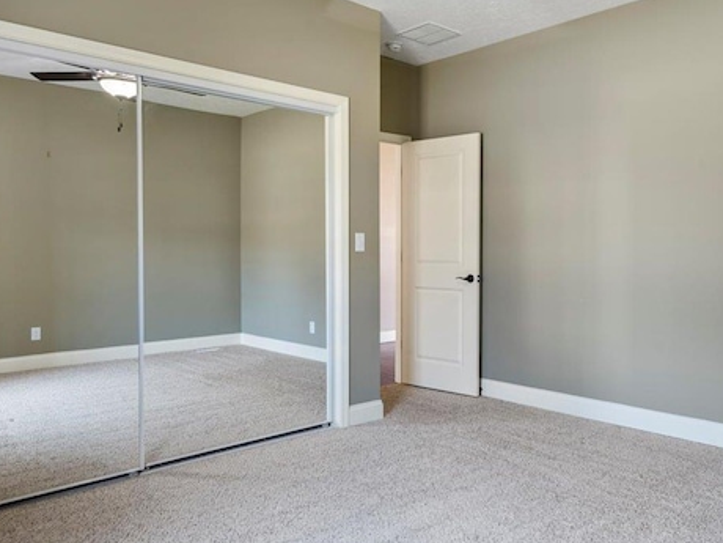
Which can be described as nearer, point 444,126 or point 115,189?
point 115,189

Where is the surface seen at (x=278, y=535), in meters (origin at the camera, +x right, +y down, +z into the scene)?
(-0.34, 1.11, 2.50)

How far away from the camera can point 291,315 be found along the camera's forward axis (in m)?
4.33

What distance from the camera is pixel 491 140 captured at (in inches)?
185

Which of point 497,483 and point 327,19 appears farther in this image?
point 327,19

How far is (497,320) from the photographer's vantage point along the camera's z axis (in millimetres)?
4709

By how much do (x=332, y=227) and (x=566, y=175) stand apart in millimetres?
1802

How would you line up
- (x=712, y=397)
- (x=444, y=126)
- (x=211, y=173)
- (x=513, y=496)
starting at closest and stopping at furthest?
1. (x=513, y=496)
2. (x=712, y=397)
3. (x=211, y=173)
4. (x=444, y=126)

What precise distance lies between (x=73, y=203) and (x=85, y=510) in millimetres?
1766

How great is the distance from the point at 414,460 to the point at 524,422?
1.09 m

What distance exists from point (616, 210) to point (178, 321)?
3108 mm

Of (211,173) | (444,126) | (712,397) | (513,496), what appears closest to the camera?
(513,496)

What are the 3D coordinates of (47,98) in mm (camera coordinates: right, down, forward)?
(-1730, -965, 3358)

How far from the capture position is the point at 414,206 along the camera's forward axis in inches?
201

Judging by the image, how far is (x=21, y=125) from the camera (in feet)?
11.5

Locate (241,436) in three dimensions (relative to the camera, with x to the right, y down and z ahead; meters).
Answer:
(-0.75, 1.04, 3.77)

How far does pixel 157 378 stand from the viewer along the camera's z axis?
370 cm

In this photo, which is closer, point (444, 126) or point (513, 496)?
point (513, 496)

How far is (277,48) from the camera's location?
12.0 ft

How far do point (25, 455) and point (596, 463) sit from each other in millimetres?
3163

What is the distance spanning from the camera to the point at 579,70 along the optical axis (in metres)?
4.08

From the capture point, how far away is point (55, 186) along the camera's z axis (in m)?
3.61

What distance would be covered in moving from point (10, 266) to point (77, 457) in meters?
1.18
